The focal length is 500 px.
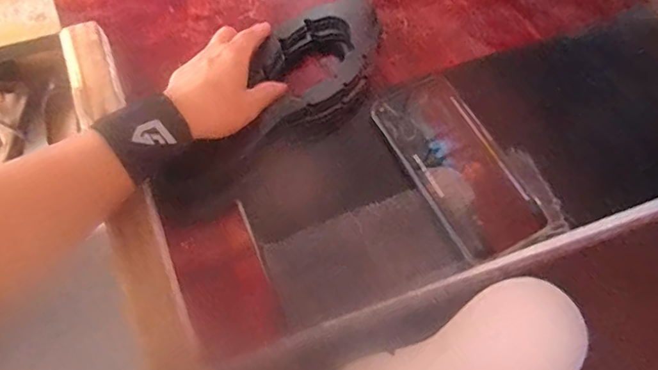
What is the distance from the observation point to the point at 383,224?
0.39 m

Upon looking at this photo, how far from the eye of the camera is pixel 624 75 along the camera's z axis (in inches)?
17.70

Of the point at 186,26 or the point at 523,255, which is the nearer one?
the point at 523,255

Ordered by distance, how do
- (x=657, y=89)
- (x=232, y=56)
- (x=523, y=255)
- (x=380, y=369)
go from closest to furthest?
(x=380, y=369) < (x=523, y=255) < (x=232, y=56) < (x=657, y=89)

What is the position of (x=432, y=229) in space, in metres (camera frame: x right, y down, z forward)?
(0.081, 0.035, 0.391)

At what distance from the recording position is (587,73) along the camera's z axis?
455 mm

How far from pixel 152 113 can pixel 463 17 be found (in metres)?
0.32

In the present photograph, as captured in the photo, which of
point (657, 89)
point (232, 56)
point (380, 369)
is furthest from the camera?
point (657, 89)

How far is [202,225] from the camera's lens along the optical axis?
393mm

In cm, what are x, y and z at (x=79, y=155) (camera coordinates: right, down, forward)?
(-17.1, -2.0, 34.0)

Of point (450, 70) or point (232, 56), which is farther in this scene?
point (450, 70)

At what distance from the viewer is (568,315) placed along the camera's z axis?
331 mm

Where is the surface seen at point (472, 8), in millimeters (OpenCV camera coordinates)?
(146, -181, 508)

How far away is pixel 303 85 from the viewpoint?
42.8 centimetres

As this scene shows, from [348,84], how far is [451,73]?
0.10m

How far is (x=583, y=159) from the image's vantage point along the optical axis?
0.43 metres

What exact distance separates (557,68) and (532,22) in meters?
0.08

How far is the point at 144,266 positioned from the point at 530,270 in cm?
27.3

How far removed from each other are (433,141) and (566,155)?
12.0cm

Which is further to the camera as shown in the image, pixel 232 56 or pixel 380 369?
pixel 232 56

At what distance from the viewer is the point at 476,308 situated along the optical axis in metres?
0.33

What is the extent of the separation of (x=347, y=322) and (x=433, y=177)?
0.15m

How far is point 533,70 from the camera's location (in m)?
0.46
